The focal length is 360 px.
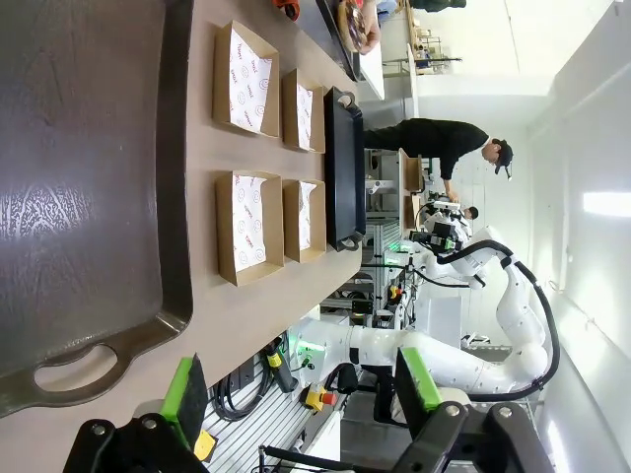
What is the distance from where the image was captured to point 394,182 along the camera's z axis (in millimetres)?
2412

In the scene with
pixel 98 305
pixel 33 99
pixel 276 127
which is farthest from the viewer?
pixel 276 127

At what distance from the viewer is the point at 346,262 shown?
0.98m

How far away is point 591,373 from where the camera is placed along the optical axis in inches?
89.38

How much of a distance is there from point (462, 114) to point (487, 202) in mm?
1080

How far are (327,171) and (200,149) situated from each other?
0.43 metres

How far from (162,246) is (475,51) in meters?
3.93

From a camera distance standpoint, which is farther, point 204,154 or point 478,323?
point 478,323

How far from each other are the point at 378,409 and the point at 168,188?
300.4 centimetres

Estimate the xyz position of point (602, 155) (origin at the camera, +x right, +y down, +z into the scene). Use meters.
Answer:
(2.233, -0.667, 2.059)

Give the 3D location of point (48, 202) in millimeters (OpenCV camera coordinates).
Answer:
(-203, -30, 219)

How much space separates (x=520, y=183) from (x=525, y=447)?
4.37 meters

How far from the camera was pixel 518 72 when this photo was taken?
2.99 meters

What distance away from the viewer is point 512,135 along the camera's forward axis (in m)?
3.60

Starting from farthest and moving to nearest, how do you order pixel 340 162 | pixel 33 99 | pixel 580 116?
pixel 580 116 → pixel 340 162 → pixel 33 99

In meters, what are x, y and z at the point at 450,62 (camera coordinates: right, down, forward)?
(1.445, -1.907, 3.292)

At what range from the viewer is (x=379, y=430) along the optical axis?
3.39 m

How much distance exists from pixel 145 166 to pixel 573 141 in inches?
136.14

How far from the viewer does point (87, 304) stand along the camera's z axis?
255mm

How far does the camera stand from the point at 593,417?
2.08m

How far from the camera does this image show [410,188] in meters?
2.30

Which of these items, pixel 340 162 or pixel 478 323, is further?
pixel 478 323
